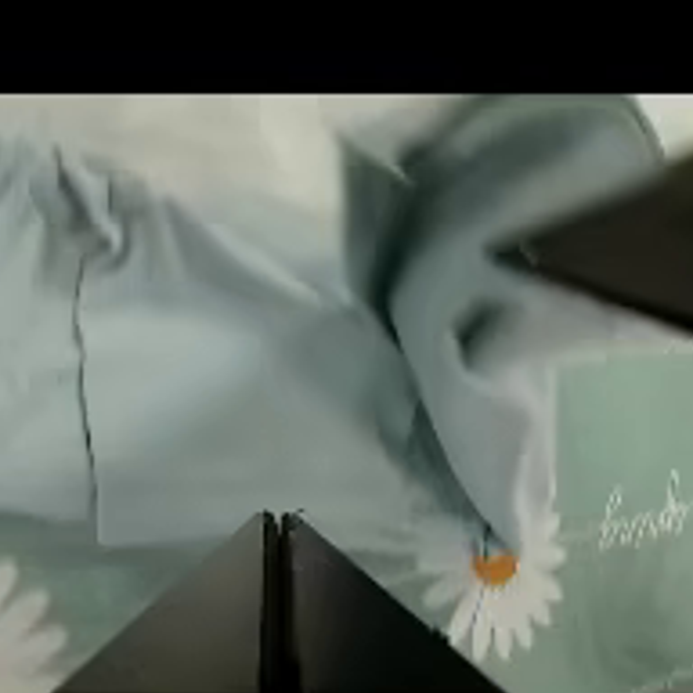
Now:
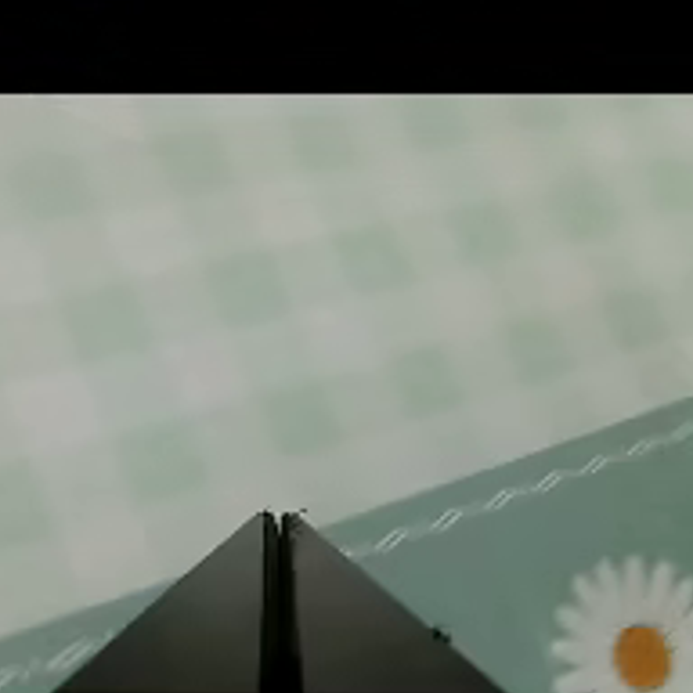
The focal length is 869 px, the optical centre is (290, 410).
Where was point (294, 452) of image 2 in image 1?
[216, 254]
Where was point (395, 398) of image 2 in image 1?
[320, 235]
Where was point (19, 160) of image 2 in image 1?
out of view
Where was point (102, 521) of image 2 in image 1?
[7, 258]
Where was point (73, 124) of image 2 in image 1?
out of view
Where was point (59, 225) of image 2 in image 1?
out of view
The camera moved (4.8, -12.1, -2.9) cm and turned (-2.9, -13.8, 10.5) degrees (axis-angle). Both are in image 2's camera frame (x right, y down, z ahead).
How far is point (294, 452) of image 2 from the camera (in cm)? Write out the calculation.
In image 1: (216, 254)
Lens distortion: small
With the camera's turn undone = (216, 254) rotated by (2.9, 13.8, -10.5) degrees = (394, 204)
Shift in y = 204 − 452 = -248 px
Pixels from centre = 204 − 410 = -206 px
Depth = (focal length × move down − pixels from centre × move ahead) / shift = (869 × (-12.1) − (-206) × (-2.9)) / (-248) = (-10514.9 − 597.4) / (-248) = -11112.3 / (-248) = 44.8 cm
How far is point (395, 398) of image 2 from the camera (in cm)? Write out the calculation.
In image 1: (320, 235)
Lens distortion: small
With the camera's turn undone = (320, 235) rotated by (2.9, 13.8, -10.5) degrees = (497, 160)
Shift in y = 160 − 398 = -238 px
Pixels from centre = 160 − 410 = -250 px
Depth = (focal length × move down − pixels from centre × move ahead) / shift = (869 × (-12.1) − (-250) × (-2.9)) / (-238) = (-10514.9 − 725) / (-238) = -11239.9 / (-238) = 47.2 cm
